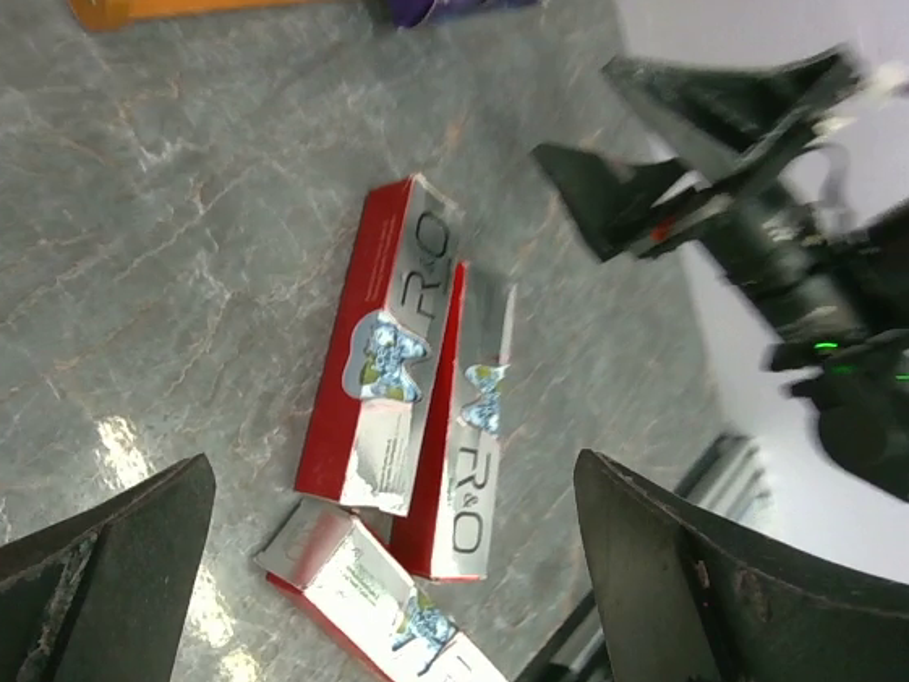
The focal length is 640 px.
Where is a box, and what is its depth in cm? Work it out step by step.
Location: (328, 562)
Edge pixels: (367, 667), (430, 601)
Size in pixels = √((430 − 367)² + (667 − 601)²) = 91 px
Real size ≈ 4.9 cm
Depth = focal length × real size ÷ size in pixels = 640 × 4.9 ÷ 91 = 34.5 cm
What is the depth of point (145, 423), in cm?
29.9
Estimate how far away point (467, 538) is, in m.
0.371
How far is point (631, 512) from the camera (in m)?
0.114
